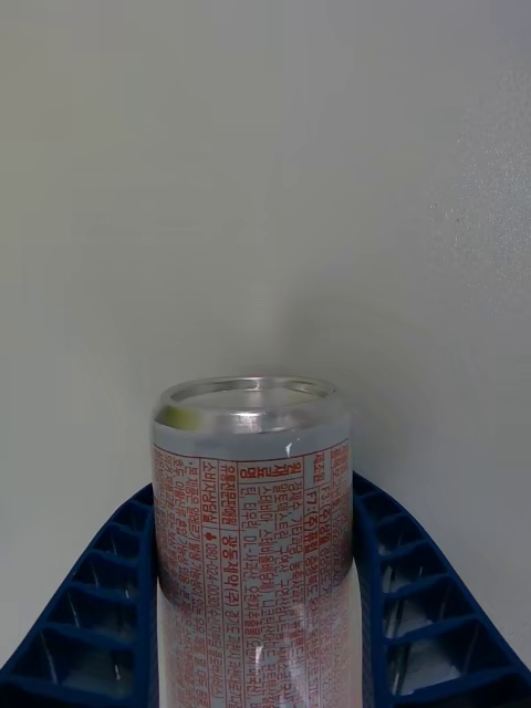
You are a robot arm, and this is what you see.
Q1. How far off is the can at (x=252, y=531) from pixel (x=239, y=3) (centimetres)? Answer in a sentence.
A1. It comes to 15.1 centimeters.

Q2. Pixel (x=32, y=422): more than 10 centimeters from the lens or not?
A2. yes

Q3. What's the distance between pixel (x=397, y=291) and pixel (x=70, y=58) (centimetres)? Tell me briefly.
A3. Estimated: 14.6 centimeters.

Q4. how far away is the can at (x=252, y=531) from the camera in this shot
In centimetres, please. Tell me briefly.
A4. Approximately 9.4 centimeters.

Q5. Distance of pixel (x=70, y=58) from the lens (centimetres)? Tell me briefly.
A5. Roughly 15.8 centimeters from the viewpoint.

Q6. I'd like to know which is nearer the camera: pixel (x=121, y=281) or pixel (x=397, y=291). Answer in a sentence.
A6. It's pixel (x=397, y=291).

